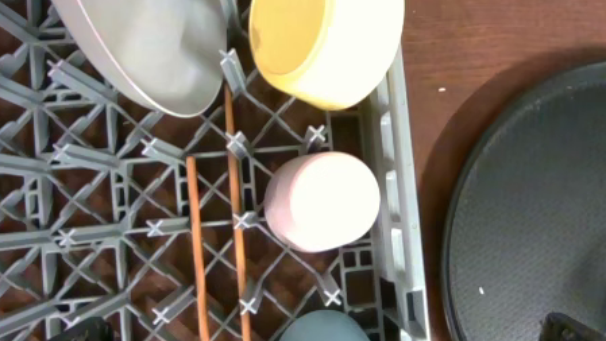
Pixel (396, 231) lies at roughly 11.8 in from the camera.
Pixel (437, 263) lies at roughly 14.4 in from the camera.
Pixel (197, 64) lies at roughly 12.6 in from the camera.
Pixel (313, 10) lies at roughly 10.3 in from the camera.
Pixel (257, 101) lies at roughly 14.1 in from the camera.
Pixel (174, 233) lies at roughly 13.5 in from the camera.
